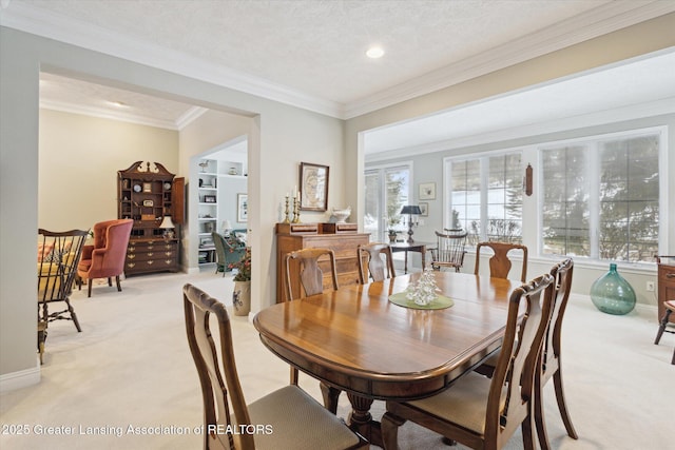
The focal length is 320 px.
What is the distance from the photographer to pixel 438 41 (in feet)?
8.86

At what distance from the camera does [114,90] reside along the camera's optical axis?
15.2 ft

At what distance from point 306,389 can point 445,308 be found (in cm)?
122

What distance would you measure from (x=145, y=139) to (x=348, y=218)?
15.3 feet

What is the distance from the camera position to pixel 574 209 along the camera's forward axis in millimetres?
4852

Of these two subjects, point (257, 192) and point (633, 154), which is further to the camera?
point (633, 154)

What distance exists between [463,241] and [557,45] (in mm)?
3927

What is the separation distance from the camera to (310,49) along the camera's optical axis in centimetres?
283

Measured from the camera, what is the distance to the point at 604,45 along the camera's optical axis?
92.6 inches

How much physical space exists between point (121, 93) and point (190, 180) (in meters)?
1.91

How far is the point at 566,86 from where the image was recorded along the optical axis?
3.58 metres

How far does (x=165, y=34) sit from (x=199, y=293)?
8.62 feet

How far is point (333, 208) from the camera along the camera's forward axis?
4367 millimetres

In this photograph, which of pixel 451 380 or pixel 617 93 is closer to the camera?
pixel 451 380

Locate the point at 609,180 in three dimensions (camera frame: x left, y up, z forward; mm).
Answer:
(-3829, 625, 4555)

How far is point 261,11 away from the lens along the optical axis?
232 centimetres

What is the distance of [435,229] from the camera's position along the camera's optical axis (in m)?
6.46

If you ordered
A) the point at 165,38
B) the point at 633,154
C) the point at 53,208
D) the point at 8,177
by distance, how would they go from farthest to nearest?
the point at 53,208
the point at 633,154
the point at 165,38
the point at 8,177

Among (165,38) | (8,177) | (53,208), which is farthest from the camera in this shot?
(53,208)

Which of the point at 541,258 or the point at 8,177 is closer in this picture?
the point at 8,177

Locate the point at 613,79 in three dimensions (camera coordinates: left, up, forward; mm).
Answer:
(-2905, 1533, 3402)

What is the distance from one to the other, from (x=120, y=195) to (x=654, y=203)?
26.8 ft

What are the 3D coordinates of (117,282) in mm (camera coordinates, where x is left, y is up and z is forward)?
(3377, -891, 4961)
